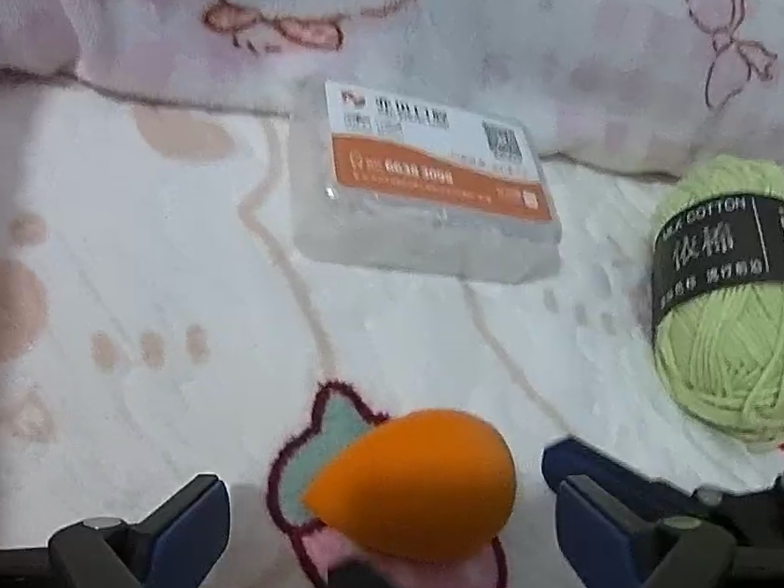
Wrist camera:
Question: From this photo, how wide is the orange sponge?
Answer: About 1.8 inches.

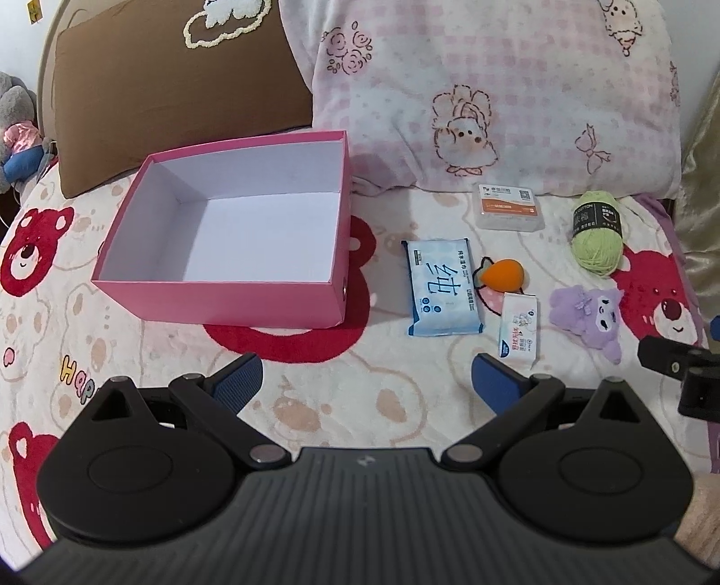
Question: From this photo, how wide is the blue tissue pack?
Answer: About 2.9 inches.

